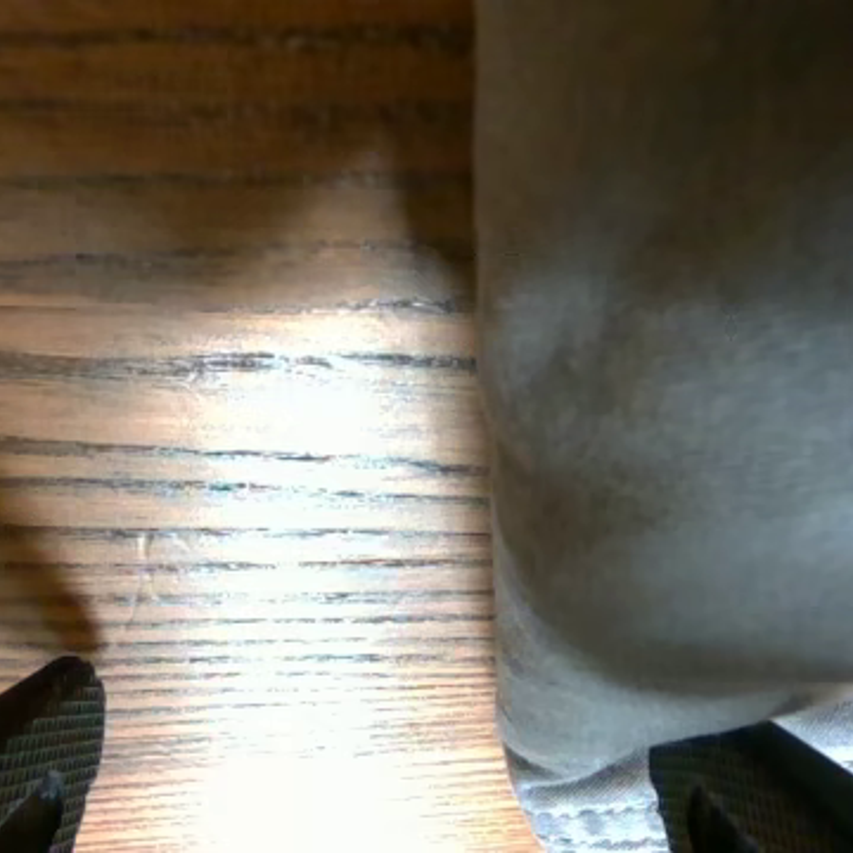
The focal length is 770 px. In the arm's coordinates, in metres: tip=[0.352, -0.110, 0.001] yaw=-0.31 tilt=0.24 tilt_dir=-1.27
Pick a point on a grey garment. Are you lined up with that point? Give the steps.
Grey garment: pixel (809, 204)
Where the gripper would land: (363, 632)
Offset right in the picture ≈ 0.033 m
Offset up in the picture ≈ 0.063 m
Picture right, in the arm's axes = (cos(yaw), sin(yaw)) = (cos(-0.31), sin(-0.31)) = (0.952, -0.305)
Picture up, in the arm's axes = (-sin(yaw), cos(yaw)) = (0.305, 0.952)
Move = offset right · picture right + offset up · picture up = 0.033 · (0.952, -0.305) + 0.063 · (0.305, 0.952) = (0.051, 0.050) m
New position = tip + move = (0.352, -0.110) + (0.051, 0.050) = (0.403, -0.060) m
Length of the move = √(0.051² + 0.050²) = 0.071 m
Lined up (within 0.02 m)? 0.071 ≥ 0.02, so no
